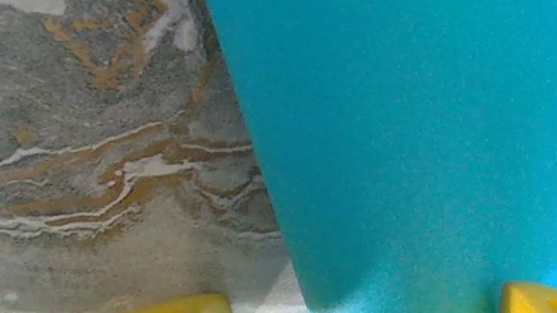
how far to the paper seen at (473, 72) from gripper tips in each direction
[m] Reply in plain English.

It needs 0.019 m right, 0.044 m up and 0.010 m forward.

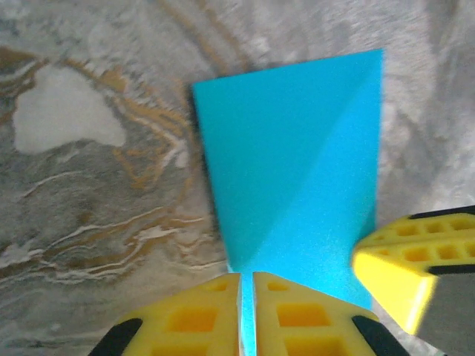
how far to the paper seen at (297, 148) from gripper tips in each direction
[m] Reply in plain English.

It needs 0.019 m right, 0.035 m up and 0.033 m forward.

